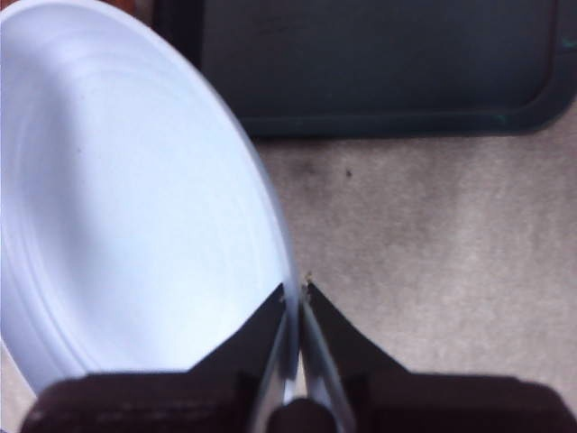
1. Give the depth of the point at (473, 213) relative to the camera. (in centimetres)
20.5 cm
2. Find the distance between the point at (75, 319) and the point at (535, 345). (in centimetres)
22.0 cm
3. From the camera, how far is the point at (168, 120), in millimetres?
144 mm
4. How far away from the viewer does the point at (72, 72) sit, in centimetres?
15.9 cm
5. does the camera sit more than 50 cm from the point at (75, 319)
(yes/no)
no
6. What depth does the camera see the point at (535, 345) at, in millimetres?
191 mm
